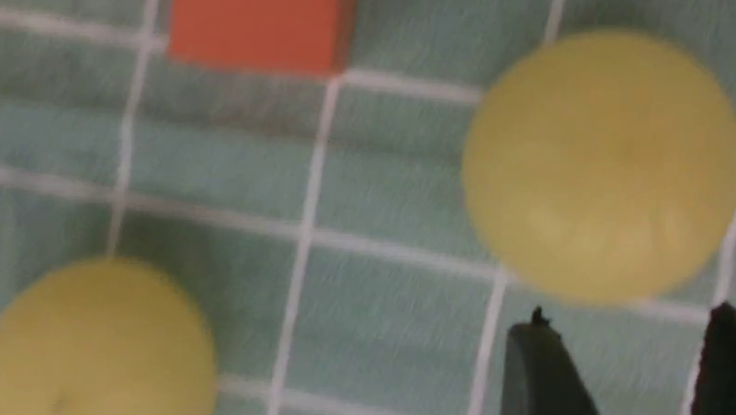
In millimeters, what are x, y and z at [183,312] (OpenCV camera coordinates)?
(-42, 24, 188)

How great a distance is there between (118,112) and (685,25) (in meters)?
0.137

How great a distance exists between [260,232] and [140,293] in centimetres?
3.6

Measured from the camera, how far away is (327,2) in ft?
0.549

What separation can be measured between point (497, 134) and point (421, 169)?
0.033m

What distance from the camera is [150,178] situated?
0.682 ft

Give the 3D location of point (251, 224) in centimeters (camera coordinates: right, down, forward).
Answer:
(-2.9, 0.4, 20.7)

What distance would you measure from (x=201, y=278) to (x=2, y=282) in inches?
2.12

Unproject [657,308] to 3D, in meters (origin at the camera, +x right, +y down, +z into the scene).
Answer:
(0.067, 0.023, 0.202)

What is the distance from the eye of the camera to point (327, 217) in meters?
0.206

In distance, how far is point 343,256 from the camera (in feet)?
0.677

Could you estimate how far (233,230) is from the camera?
0.681ft

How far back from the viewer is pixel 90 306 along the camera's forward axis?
0.590ft

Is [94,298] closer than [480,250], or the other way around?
[94,298]

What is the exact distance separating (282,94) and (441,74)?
0.039 metres

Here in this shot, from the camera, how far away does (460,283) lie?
0.205m

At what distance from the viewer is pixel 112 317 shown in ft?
0.588

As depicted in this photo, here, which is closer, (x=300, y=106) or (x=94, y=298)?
(x=94, y=298)

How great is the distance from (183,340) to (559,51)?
0.102m

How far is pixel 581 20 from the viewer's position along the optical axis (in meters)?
0.198

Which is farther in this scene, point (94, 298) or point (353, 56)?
point (353, 56)
